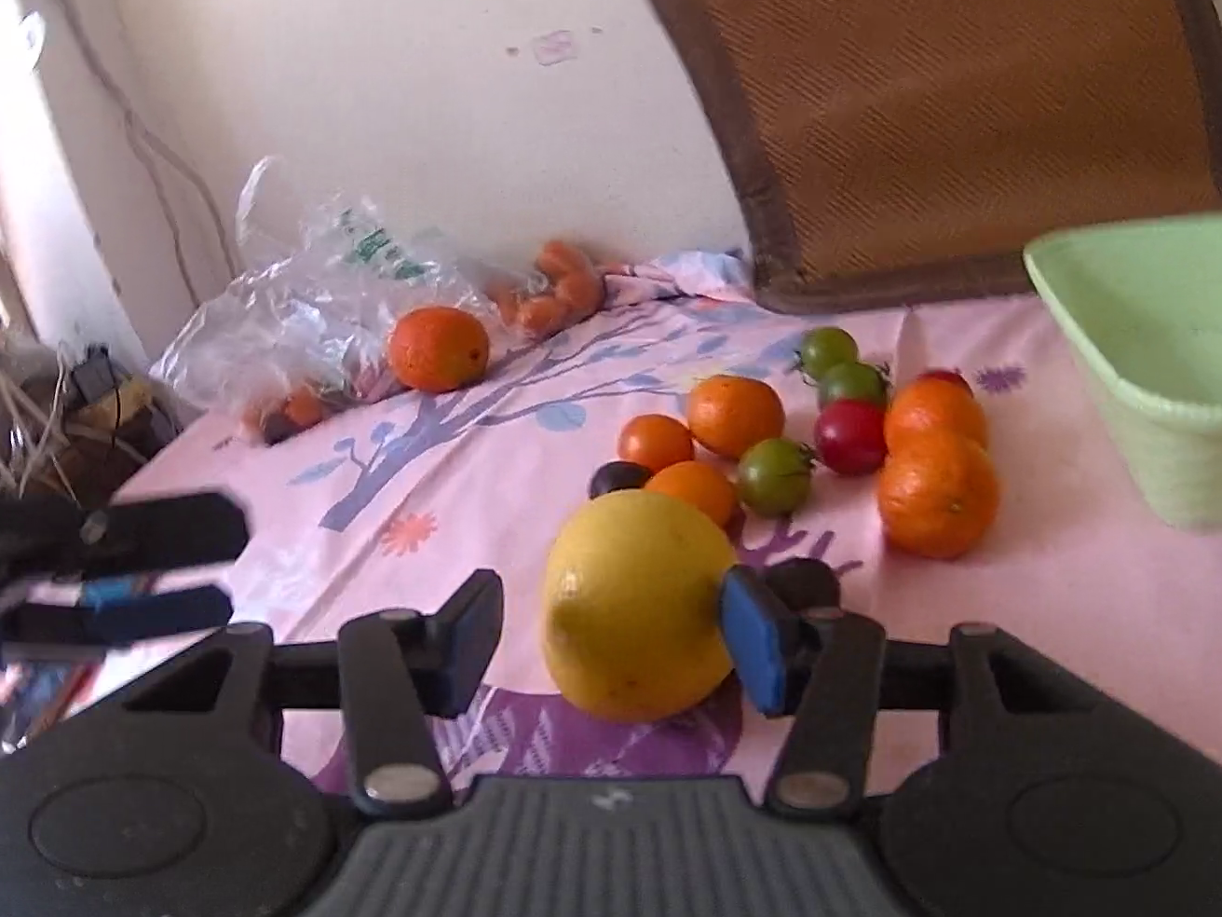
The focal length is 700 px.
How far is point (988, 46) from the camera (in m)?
0.349
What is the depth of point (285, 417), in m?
0.515
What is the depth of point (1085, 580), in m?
0.168
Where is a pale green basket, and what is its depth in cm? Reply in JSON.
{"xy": [1168, 294], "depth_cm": 24.1}
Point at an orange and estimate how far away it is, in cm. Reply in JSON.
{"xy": [733, 413], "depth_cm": 27.1}
